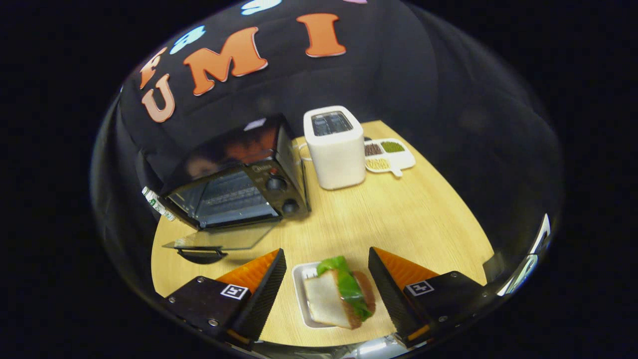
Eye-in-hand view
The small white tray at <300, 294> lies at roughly 21 cm from the camera.
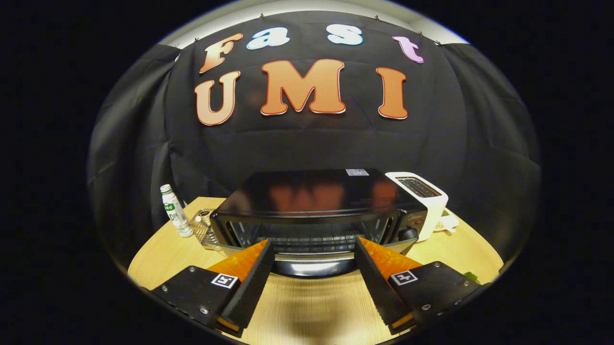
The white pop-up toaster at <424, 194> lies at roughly 29 cm from the camera.
